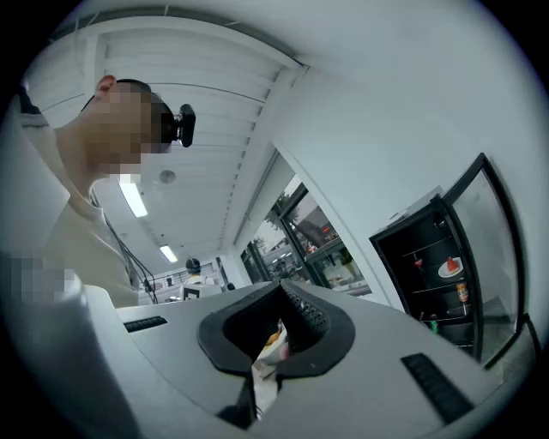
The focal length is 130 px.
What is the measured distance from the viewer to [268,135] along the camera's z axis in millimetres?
1498

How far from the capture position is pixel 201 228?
2858 mm

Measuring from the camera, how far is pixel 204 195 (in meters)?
2.164

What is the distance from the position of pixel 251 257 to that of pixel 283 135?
2.708 metres

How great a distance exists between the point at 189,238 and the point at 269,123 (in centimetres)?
317.6

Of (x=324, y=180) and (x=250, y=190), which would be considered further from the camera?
(x=250, y=190)

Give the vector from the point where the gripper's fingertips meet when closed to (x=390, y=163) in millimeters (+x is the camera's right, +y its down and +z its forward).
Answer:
(729, -421, 563)

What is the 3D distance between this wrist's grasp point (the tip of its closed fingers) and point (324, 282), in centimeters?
192.1

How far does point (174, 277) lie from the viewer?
344.0cm

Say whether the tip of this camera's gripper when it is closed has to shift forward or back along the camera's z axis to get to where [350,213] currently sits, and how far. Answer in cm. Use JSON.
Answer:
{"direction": "forward", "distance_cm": 86.1}

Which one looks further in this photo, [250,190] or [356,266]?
[250,190]

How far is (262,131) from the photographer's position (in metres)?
1.530

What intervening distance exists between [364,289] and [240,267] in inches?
130.17

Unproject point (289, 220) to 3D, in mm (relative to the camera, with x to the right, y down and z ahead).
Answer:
(124, 28, 1970)

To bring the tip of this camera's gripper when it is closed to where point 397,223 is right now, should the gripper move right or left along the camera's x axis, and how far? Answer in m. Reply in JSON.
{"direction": "right", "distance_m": 0.482}

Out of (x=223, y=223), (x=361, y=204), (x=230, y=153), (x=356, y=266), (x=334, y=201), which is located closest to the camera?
(x=361, y=204)

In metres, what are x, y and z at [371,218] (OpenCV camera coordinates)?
(0.665, -0.005, 0.845)

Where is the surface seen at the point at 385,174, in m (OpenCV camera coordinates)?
(0.703, -0.301, 0.715)

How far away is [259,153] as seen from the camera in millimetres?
1693

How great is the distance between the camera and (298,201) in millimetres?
1741

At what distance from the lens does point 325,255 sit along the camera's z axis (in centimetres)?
150.8

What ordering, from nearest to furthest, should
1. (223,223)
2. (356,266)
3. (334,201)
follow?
(334,201) < (356,266) < (223,223)

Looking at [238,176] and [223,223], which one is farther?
[223,223]

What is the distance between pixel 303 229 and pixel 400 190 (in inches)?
50.24

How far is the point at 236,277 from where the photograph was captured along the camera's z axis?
12.413 feet

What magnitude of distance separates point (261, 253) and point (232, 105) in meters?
2.652

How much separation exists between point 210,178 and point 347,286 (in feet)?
8.535
